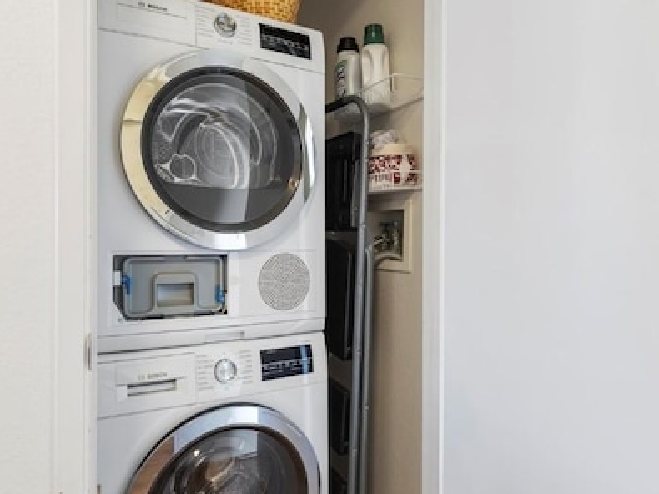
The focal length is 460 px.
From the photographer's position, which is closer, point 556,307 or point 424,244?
point 556,307

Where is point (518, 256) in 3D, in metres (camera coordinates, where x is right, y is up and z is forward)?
(0.31, -0.01, 0.76)

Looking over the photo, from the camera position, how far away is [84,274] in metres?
0.60

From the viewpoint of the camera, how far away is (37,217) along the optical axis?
0.57m

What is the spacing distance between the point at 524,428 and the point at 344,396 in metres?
0.73

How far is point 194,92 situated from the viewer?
1093 millimetres

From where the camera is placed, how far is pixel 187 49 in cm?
107

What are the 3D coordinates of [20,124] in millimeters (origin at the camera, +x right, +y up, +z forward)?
(-386, 153, 562)

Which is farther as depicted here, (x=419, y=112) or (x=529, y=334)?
(x=419, y=112)

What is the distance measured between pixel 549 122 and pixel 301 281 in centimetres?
71

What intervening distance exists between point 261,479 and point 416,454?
16.9 inches

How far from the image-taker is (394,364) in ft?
4.49

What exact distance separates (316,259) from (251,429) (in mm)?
459

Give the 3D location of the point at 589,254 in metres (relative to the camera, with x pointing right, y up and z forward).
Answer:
(0.36, -0.01, 0.65)

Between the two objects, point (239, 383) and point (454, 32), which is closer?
point (454, 32)

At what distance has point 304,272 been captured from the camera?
47.9 inches

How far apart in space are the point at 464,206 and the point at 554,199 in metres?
0.20

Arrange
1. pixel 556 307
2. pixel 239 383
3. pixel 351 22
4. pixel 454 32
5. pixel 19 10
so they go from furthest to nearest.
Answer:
pixel 351 22 > pixel 239 383 > pixel 454 32 > pixel 556 307 > pixel 19 10

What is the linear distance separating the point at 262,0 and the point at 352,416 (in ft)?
3.92

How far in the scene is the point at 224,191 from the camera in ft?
3.68

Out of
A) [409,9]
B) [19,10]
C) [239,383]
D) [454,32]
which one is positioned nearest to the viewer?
[19,10]

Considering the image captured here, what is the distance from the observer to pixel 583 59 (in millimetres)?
654

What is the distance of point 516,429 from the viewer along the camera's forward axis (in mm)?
763
